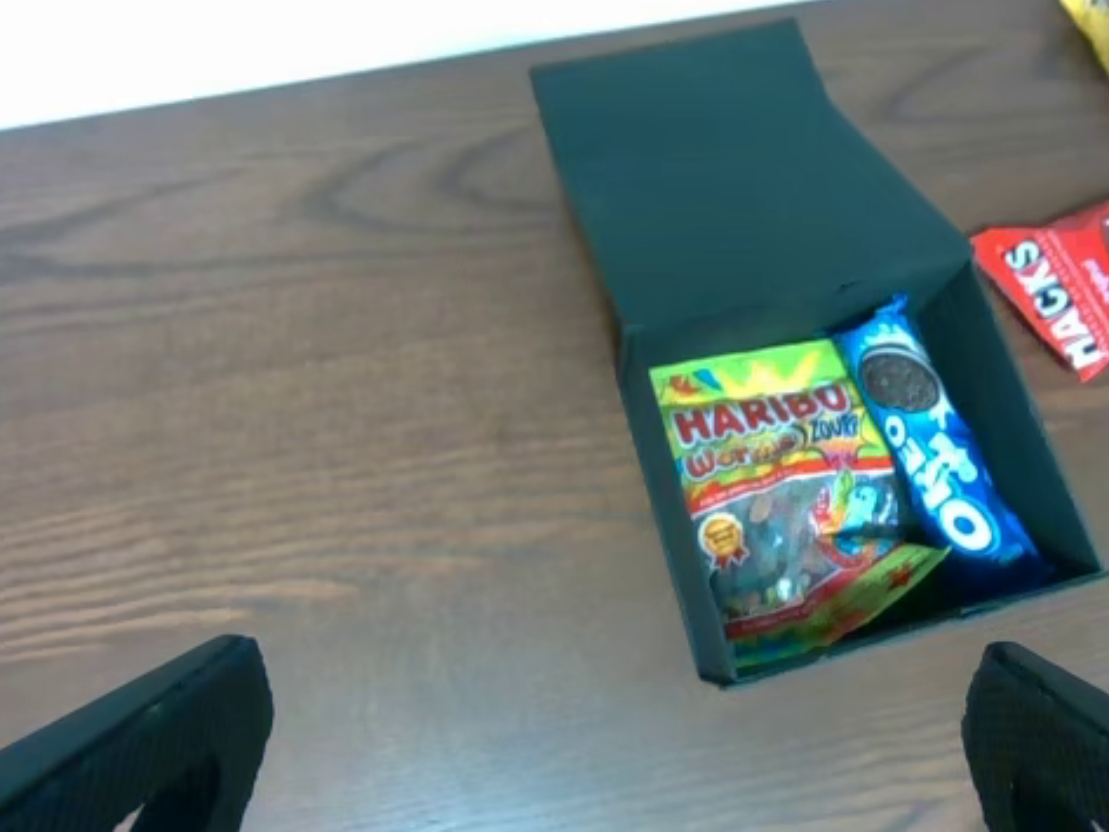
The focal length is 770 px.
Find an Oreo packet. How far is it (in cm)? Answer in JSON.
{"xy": [969, 522], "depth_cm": 41.4}
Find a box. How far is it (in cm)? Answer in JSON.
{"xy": [760, 231], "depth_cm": 44.1}
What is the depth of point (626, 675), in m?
0.424
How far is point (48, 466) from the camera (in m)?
0.444
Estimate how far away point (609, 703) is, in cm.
41.9
